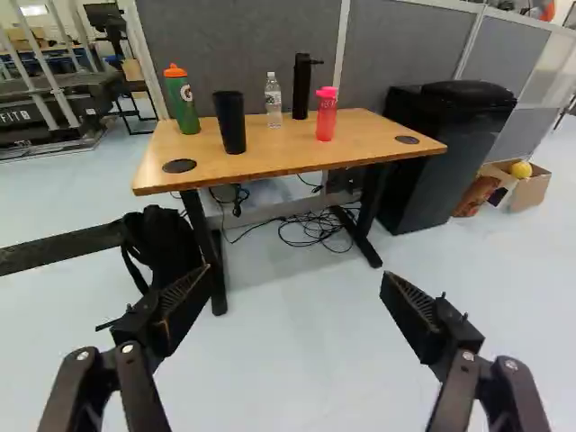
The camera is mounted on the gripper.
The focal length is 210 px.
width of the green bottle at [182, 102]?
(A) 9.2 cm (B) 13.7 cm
A
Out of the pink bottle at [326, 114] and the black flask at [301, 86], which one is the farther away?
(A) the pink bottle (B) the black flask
B
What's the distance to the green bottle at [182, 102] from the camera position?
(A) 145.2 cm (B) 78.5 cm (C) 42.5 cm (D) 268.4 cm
B
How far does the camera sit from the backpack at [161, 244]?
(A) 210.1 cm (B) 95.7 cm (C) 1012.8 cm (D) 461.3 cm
B
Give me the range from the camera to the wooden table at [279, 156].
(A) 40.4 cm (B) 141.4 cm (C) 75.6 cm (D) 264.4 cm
C
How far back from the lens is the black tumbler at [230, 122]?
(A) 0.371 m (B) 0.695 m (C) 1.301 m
B
